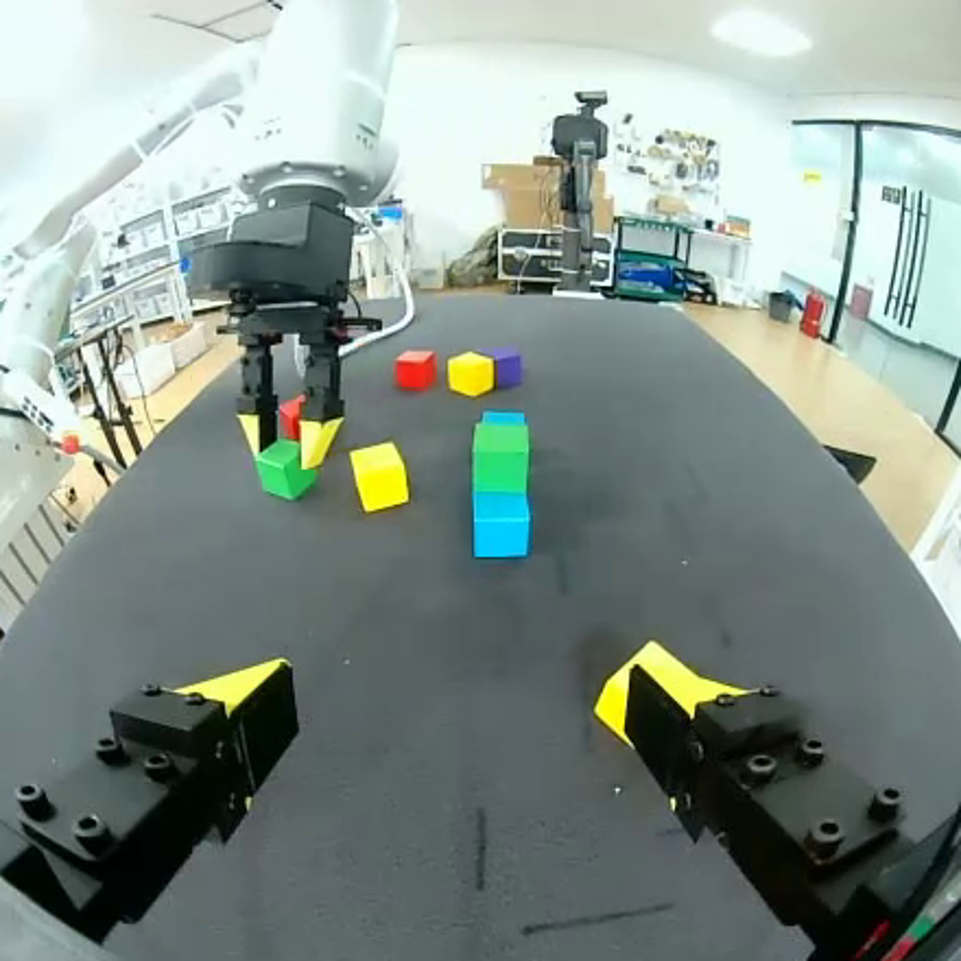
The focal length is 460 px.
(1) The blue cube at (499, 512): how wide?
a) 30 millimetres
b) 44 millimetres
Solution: a
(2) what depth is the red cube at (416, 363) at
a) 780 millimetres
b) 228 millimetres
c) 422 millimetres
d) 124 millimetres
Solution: c
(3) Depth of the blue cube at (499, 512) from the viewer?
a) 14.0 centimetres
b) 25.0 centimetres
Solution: b
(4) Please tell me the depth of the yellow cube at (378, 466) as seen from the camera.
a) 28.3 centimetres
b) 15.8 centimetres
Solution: a
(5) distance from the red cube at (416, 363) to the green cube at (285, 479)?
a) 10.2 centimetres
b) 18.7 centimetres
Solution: b
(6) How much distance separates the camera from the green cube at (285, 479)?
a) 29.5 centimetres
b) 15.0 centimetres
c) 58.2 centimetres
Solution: a
